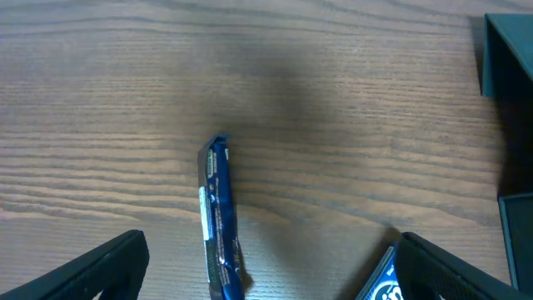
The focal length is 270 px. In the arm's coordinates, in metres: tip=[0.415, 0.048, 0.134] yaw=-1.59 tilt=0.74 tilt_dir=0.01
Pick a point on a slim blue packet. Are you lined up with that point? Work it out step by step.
Slim blue packet: at (218, 217)
Where the gripper would land if lowered vertically: (270, 236)
Offset right in the image ≈ -0.040 m
Offset up in the image ≈ 0.014 m
Image right, in the arm's axes = (cos(yaw), sin(yaw)) = (cos(-1.59), sin(-1.59)) = (-0.019, -1.000)
Image up, in the arm's axes = (-sin(yaw), cos(yaw)) = (1.000, -0.019)
Move = offset right · image right + offset up · image up = -0.040 · (-0.019, -1.000) + 0.014 · (1.000, -0.019) = (0.015, 0.040) m
Goal = tip + move = (0.415, 0.048) + (0.015, 0.040) = (0.430, 0.088) m
Distance to move = √(0.015² + 0.040²) = 0.043 m
Lined up (within 0.02 m)? 0.043 ≥ 0.02, so no
